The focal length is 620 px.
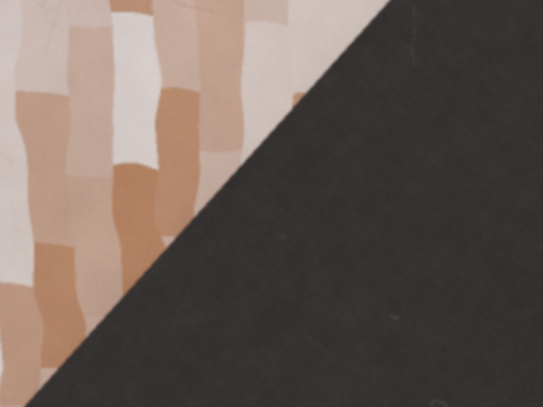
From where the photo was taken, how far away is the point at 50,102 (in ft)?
0.746

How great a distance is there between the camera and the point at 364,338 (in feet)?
0.706

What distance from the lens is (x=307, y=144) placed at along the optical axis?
0.212 m

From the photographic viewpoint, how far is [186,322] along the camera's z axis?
0.226 meters

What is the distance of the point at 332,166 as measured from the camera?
0.211m

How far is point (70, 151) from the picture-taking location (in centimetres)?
22.8

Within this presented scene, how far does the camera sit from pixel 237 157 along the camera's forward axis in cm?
21.8
